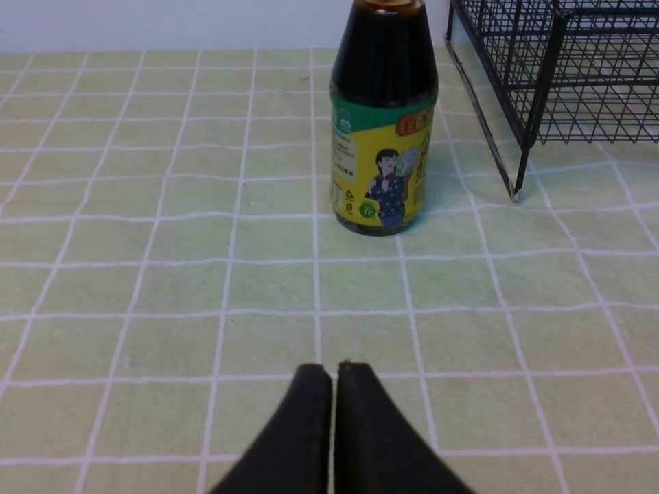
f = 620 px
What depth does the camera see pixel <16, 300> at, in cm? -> Estimated at 32.0 cm.
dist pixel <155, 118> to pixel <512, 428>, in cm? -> Close to 33.2 cm.
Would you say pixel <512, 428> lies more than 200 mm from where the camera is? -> Yep.
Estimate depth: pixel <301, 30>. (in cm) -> The camera is 54.1 cm from pixel <301, 30>.
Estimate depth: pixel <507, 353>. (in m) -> Close to 0.295 m.
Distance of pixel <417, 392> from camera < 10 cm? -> Nope.
